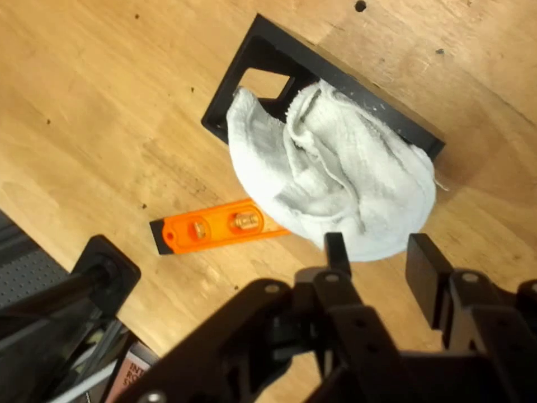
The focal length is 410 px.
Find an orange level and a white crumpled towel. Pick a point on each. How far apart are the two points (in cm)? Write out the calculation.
Orange level: at (212, 226), depth ≈ 41.9 cm
White crumpled towel: at (334, 162), depth ≈ 25.7 cm
Gap across the image ≈ 12.3 cm
Depth gap = 41.9 − 25.7 = 16.2 cm
Total distance = √(gap across the image² + depth gap²) = √(12.3² + 16.2²) = 20.3 cm
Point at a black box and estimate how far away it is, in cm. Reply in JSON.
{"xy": [351, 93], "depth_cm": 23.3}
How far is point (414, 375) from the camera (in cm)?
8.7
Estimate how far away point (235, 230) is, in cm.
41.6
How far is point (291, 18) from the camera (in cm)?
36.7
